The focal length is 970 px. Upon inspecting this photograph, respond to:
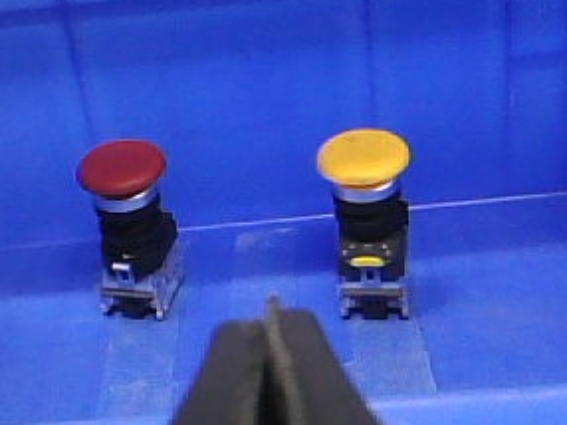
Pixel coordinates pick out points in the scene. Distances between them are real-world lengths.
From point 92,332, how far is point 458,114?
0.203 meters

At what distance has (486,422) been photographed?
16.7 cm

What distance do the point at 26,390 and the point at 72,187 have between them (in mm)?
110

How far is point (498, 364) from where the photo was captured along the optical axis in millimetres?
410

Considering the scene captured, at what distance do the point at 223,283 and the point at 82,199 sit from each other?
0.284 ft

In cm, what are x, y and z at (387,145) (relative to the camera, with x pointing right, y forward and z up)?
(4.3, 40.8, 2.8)

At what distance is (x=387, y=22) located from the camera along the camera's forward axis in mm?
450

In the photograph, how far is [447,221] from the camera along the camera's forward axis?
1.618 ft

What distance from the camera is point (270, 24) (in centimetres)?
44.8

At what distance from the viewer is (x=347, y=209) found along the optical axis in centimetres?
40.9

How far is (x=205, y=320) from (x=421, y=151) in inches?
5.33

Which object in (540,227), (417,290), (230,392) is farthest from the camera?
(540,227)

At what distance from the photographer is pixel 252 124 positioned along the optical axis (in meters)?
0.475

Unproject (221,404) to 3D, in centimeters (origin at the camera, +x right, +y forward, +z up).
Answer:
(-0.6, 9.3, -1.8)

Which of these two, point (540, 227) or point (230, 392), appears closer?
point (230, 392)

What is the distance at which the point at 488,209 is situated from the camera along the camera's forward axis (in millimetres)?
498

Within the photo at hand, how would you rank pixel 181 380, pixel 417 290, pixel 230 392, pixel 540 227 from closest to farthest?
pixel 230 392 < pixel 181 380 < pixel 417 290 < pixel 540 227

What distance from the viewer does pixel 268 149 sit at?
0.483 metres

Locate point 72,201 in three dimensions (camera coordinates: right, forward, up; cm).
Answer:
(-10.8, 49.6, 0.6)

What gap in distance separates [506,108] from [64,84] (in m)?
0.214

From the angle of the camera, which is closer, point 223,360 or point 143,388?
point 223,360

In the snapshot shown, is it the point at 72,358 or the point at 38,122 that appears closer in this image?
the point at 72,358

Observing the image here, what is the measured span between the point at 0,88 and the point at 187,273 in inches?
5.00
